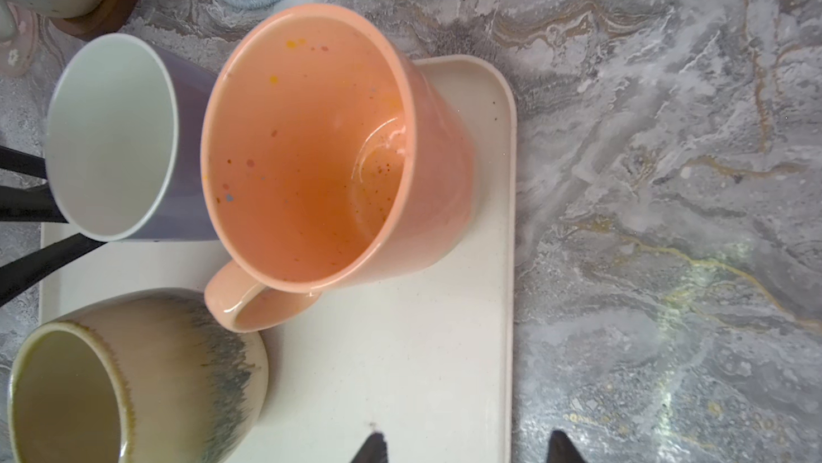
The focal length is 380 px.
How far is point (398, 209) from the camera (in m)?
0.12
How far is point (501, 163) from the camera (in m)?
0.20
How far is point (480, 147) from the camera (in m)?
0.20
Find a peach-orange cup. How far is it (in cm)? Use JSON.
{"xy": [336, 147], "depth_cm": 19.9}
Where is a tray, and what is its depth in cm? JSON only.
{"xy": [414, 376], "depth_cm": 21.4}
